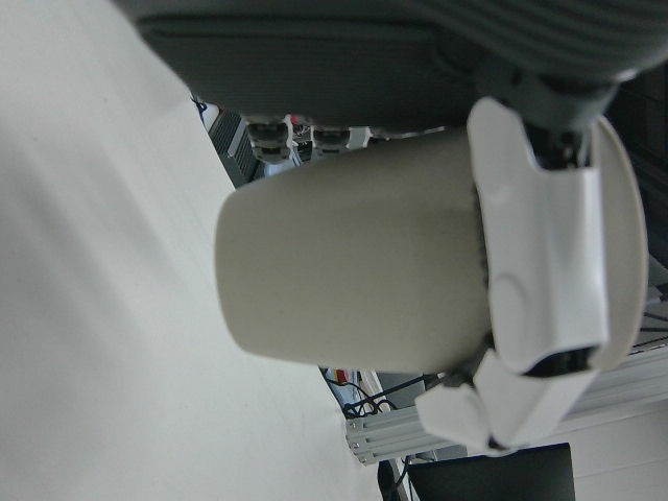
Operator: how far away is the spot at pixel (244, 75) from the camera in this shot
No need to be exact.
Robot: Roughly 87 mm.
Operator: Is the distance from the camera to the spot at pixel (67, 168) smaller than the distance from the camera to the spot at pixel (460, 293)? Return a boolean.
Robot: False
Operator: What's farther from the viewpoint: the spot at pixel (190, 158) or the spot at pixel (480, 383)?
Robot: The spot at pixel (190, 158).
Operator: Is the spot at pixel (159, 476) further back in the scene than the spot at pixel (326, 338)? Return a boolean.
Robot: True
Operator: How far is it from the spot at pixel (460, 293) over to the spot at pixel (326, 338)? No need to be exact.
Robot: Roughly 35 mm.
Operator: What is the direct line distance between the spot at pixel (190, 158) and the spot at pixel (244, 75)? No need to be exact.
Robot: Roughly 380 mm.
